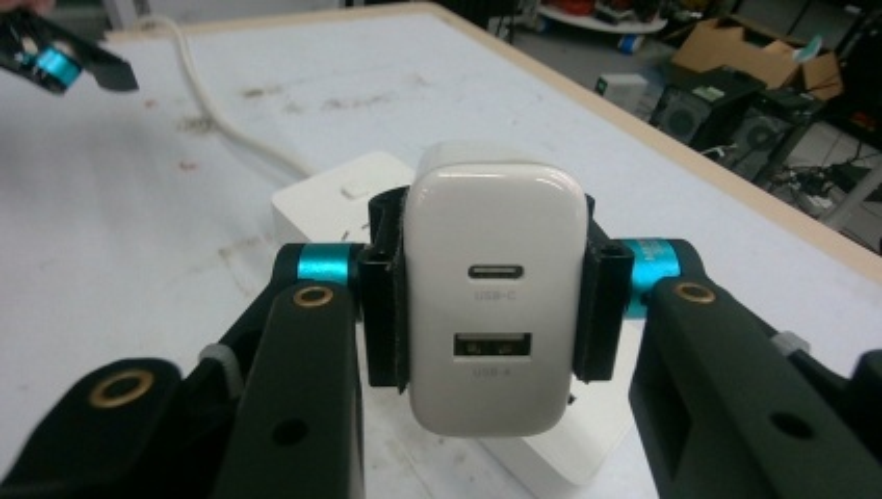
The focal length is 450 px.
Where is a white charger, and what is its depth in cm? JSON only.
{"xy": [494, 206], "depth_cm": 8.5}
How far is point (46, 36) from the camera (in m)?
0.18
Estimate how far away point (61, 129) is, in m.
0.33
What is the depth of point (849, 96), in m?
1.98
